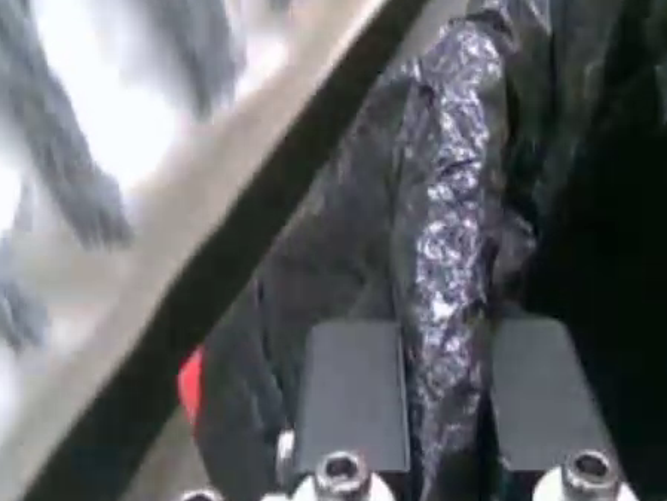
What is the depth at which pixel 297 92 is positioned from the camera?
0.395 m

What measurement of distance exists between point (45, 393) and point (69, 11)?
4.06 inches

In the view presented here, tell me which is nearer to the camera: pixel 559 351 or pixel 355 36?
pixel 559 351

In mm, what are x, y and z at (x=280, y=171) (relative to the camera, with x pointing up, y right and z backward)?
(34, -31, -426)

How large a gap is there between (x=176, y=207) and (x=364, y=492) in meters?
0.232

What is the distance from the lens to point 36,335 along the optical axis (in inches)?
9.80

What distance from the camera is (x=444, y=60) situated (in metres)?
0.143

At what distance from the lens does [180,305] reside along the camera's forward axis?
37.1 cm

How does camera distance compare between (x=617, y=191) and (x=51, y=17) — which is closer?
(x=617, y=191)

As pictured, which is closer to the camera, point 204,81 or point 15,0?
point 15,0

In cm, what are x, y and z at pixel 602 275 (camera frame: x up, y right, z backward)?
(-0.5, 7.0, -18.6)

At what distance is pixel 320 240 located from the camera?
0.152m

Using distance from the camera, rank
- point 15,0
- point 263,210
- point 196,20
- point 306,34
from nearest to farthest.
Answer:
point 15,0 < point 196,20 < point 306,34 < point 263,210

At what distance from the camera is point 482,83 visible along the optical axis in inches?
5.43

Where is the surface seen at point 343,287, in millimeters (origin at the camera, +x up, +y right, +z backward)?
(-6, 2, -147)

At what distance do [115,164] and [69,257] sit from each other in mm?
33

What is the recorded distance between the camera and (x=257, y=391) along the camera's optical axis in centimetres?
15.9

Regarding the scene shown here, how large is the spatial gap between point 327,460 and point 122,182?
20.3cm

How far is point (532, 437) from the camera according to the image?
0.102 m

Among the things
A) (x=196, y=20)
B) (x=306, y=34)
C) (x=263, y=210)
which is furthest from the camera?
(x=263, y=210)

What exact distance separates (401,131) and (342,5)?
0.275m

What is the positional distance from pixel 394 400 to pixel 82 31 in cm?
20.3

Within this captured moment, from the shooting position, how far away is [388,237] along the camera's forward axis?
13.9 centimetres
